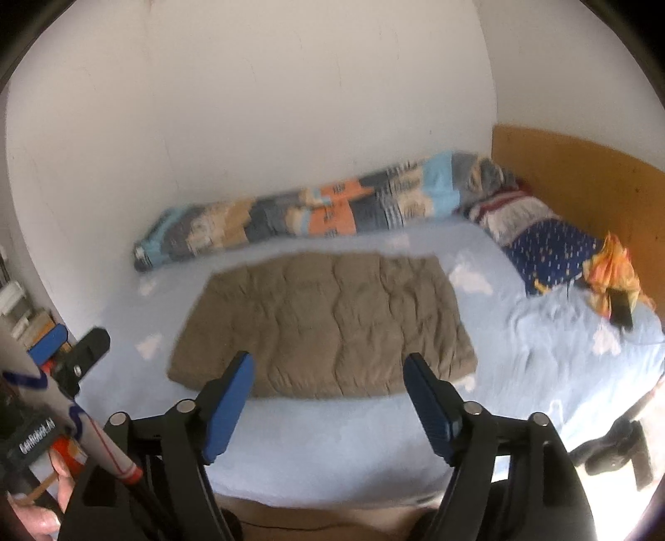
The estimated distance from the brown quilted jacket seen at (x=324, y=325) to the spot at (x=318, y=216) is 63.9 centimeters.
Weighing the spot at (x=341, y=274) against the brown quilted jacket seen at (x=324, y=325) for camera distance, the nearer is the brown quilted jacket seen at (x=324, y=325).
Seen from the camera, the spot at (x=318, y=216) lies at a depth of 94.3 centimeters.
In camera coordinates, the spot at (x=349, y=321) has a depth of 39.8 centimeters.
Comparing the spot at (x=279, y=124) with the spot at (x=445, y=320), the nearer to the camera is the spot at (x=445, y=320).
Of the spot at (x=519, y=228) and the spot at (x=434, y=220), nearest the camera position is the spot at (x=519, y=228).
